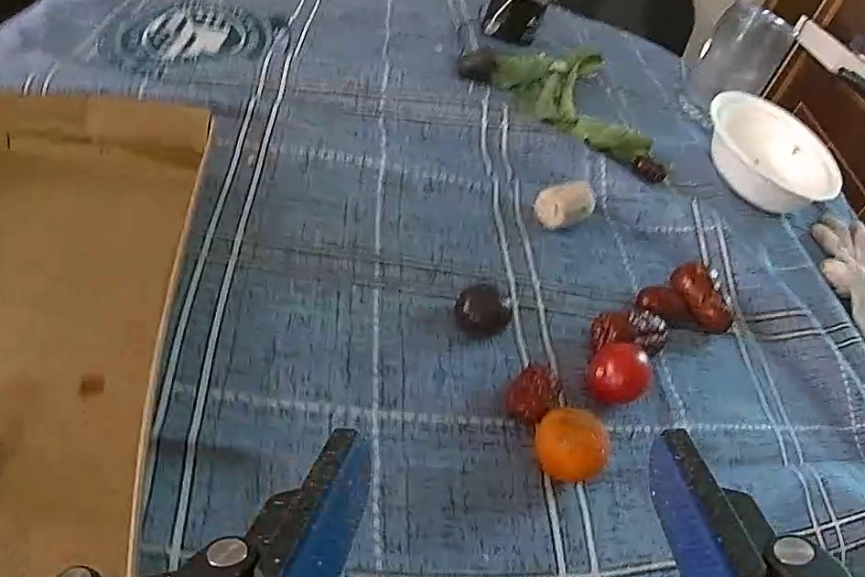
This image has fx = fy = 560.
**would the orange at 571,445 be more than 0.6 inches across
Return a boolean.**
true

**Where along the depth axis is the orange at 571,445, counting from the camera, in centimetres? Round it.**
21

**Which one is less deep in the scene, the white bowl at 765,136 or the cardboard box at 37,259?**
cardboard box

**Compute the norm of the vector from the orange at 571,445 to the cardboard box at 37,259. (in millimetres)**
245

